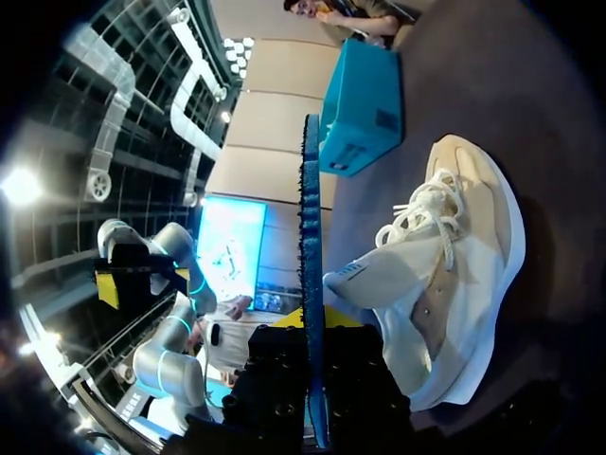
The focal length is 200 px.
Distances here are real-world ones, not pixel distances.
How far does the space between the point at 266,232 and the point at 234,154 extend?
3.242 feet

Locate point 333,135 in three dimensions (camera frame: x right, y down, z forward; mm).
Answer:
(37, -206, 383)

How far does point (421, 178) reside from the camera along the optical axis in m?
0.283

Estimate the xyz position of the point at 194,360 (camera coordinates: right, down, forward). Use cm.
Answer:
(-29.2, 30.6, 34.0)

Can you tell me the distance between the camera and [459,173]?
13.4 centimetres

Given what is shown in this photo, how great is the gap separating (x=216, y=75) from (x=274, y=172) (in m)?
5.239

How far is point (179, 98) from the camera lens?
3114mm

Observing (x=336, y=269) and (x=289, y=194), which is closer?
(x=336, y=269)

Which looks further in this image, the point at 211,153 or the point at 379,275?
the point at 211,153

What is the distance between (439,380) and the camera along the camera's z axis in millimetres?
94

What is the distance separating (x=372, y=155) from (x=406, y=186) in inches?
6.61

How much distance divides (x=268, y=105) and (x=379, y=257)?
2.574 m

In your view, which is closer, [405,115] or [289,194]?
[405,115]

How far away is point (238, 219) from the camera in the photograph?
1.785 metres

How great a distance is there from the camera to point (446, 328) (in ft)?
0.321

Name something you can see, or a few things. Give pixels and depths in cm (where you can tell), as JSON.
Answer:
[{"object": "shoe", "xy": [445, 275], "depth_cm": 10.5}, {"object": "insole", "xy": [311, 238]}]

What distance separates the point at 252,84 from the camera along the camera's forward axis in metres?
1.946

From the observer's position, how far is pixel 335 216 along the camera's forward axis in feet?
2.784
